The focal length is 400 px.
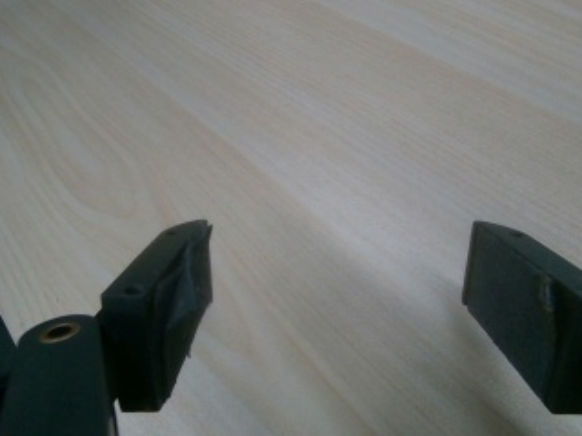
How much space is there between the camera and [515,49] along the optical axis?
0.148 m

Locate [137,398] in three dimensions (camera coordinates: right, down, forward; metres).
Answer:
(-0.027, 0.032, 0.070)

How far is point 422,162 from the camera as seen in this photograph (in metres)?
0.139

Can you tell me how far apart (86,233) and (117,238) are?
0.051 feet

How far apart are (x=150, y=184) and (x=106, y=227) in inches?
0.96

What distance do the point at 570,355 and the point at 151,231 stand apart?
0.447 ft

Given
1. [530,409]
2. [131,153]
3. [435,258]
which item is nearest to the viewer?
[530,409]

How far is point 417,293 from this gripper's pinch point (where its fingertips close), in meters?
0.033

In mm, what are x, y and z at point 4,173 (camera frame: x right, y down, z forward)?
(-136, -21, 190)

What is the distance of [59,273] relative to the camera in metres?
0.157

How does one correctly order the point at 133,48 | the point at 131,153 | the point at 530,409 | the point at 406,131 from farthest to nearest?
the point at 133,48
the point at 131,153
the point at 406,131
the point at 530,409

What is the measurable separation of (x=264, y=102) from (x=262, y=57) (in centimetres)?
2.7

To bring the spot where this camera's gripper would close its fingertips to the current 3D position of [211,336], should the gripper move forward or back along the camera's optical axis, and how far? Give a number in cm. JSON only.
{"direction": "forward", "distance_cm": 1.9}

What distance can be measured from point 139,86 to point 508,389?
0.633ft

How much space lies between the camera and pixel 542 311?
0.068 meters

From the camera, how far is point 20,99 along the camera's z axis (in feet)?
0.694

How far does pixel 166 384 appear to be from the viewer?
0.074 meters

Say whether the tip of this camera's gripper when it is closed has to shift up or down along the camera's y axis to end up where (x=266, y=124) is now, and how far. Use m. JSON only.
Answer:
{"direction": "up", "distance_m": 0.045}

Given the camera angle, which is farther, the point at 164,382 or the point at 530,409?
the point at 530,409

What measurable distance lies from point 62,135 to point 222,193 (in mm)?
95

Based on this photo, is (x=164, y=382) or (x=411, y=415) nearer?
(x=164, y=382)

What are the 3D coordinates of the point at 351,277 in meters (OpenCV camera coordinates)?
(0.020, 0.019, 0.128)

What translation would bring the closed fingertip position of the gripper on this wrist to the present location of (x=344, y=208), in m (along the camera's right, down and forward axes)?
(0.007, -0.010, 0.027)

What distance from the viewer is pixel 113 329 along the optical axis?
0.219ft

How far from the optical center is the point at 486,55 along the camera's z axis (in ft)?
0.494

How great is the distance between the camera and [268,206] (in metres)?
0.147

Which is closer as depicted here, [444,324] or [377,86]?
[444,324]
